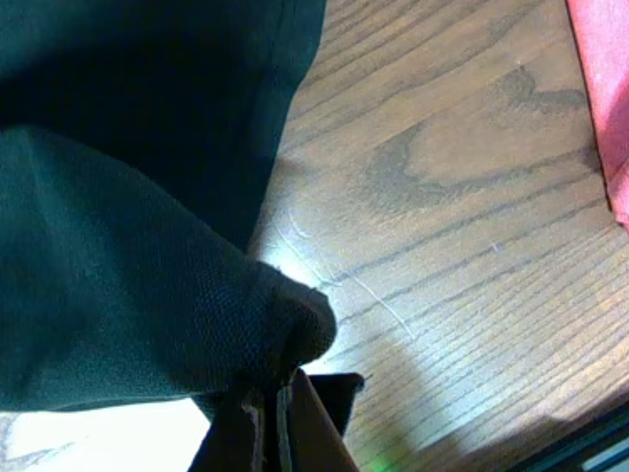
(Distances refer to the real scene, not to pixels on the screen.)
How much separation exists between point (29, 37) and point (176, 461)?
0.213 metres

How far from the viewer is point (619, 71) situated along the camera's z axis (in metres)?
0.266

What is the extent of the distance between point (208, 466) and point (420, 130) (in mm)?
218

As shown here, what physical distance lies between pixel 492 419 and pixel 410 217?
13.1 centimetres

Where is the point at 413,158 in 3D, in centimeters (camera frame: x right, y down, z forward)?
(4.6, -3.7, 26.1)

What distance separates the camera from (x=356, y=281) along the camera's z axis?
0.894 feet

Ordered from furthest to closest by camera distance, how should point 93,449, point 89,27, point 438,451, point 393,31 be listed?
point 438,451, point 93,449, point 393,31, point 89,27

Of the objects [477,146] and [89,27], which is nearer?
[89,27]

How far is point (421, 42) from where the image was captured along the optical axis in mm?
246

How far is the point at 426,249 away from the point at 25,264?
0.185 metres

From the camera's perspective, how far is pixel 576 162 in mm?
281

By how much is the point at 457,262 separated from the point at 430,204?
0.116 feet

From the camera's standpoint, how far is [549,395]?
32.0 cm

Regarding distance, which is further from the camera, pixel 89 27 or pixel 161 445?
pixel 161 445

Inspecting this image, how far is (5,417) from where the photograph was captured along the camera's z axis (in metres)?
0.251

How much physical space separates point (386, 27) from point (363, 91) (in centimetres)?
2.9

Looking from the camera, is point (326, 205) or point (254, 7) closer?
point (254, 7)

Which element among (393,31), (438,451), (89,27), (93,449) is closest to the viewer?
(89,27)

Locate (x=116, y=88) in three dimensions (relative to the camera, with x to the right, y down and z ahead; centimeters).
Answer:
(-8.3, -6.2, 22.0)

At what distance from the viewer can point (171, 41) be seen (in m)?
0.219

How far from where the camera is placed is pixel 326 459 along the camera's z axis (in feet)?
0.212

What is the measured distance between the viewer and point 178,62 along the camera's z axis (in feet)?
0.728

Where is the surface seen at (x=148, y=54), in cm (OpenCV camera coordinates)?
(-6.9, -7.5, 21.8)
